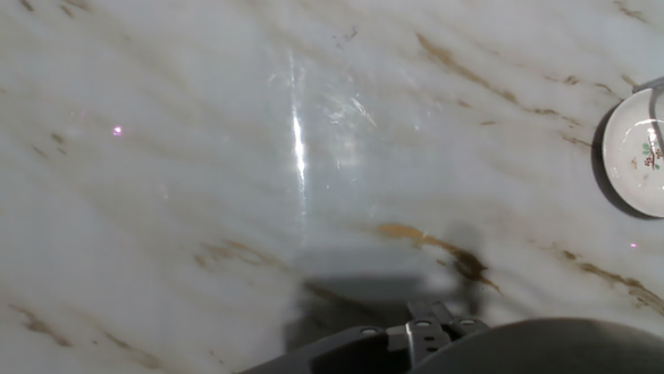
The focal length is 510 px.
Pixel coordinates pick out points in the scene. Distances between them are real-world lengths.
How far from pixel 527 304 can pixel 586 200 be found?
0.097m

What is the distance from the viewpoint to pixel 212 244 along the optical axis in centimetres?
40.5

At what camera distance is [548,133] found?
0.417 meters

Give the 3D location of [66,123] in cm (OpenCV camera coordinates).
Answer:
(-20.7, -4.9, 40.5)

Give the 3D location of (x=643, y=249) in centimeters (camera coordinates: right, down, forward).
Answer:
(25.3, 5.1, 41.6)

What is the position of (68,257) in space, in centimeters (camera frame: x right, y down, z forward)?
(-20.4, 5.5, 40.1)

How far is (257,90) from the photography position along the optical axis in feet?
1.348

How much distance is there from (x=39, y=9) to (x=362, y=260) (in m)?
0.322

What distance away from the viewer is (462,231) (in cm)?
41.2

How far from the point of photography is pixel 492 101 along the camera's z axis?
416 millimetres

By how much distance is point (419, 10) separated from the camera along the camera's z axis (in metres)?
0.417

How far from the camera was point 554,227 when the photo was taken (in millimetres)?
414

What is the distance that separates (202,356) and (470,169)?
25.9cm

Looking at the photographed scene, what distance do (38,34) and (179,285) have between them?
8.86 inches

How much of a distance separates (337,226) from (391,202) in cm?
4.7

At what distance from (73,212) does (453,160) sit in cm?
30.2

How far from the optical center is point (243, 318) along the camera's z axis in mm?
404

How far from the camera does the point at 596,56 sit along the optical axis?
420 millimetres
